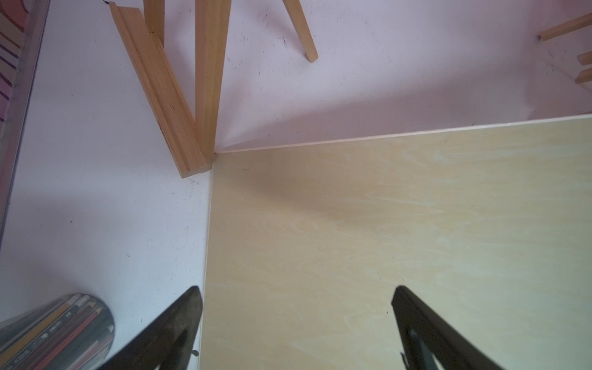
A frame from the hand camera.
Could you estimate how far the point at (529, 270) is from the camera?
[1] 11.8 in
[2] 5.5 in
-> 2
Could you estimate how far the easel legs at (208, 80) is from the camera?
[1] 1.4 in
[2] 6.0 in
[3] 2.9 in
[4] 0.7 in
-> 2
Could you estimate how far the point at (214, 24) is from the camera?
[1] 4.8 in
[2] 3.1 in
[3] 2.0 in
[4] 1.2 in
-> 1
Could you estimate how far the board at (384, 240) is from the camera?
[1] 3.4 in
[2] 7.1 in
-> 2
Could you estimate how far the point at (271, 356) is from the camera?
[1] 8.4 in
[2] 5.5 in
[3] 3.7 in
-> 1
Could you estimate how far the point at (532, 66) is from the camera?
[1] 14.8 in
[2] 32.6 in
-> 1
